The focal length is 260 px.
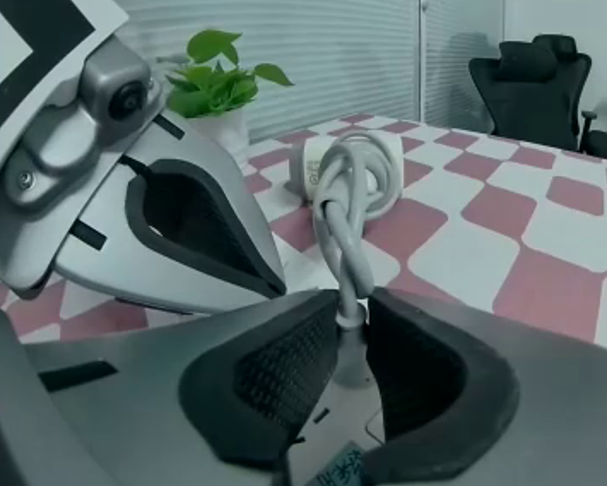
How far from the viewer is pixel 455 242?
211 millimetres

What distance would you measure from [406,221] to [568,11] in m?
2.156

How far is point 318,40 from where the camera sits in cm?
51.5

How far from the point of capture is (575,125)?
1.021m

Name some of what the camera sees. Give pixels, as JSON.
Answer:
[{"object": "cord", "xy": [337, 233]}, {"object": "plug", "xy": [347, 358]}]

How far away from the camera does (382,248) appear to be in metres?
0.227

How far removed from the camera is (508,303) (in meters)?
0.154

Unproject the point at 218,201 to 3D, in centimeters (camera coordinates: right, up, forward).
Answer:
(-4.7, 2.1, 14.2)

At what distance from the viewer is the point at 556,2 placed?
2.263 ft

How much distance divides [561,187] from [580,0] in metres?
2.018

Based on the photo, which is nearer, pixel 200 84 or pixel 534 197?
pixel 534 197

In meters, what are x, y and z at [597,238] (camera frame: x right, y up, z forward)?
(0.270, -0.021, 0.157)

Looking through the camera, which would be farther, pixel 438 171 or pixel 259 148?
pixel 259 148

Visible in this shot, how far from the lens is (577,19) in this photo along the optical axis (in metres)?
0.668

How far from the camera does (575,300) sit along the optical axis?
133 mm

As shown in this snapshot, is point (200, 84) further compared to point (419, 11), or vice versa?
point (419, 11)

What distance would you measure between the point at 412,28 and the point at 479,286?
3.021 feet

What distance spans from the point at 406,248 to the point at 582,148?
1.779 meters
